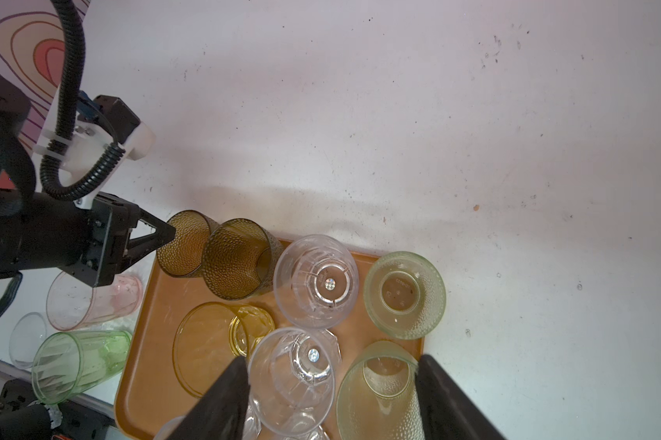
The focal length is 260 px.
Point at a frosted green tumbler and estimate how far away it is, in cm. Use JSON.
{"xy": [79, 359], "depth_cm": 31.9}
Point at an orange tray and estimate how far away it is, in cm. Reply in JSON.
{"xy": [152, 396], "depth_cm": 35.5}
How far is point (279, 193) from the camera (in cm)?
37.9
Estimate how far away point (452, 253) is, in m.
0.313
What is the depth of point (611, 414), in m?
0.253
